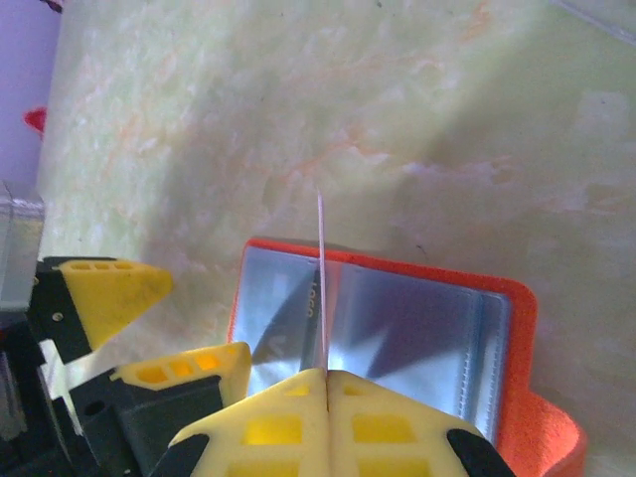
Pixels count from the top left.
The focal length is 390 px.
Operator: Could you estimate how far the point at column 564, row 214 is from the camera?
Robot: 11.9 cm
Operator: From the camera, how far is the point at column 111, row 105?
Robot: 35.8 cm
Operator: What's the distance from my viewpoint to the point at column 598, row 46?
Robot: 11.7 cm
Operator: Depth estimate for the point at column 487, row 371, please.
Robot: 12.1 cm
Operator: Estimate the distance between the camera and the point at column 327, row 389.
Robot: 8.0 cm
Operator: how far apart the point at column 327, row 389 and the point at column 62, row 178
Robot: 46.6 cm
